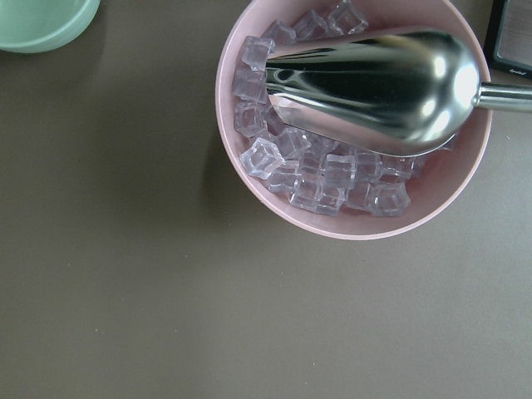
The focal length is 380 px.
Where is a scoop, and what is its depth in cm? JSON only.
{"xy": [392, 91], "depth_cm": 25.9}
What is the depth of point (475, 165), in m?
0.276
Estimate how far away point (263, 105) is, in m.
0.300
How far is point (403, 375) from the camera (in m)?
0.369
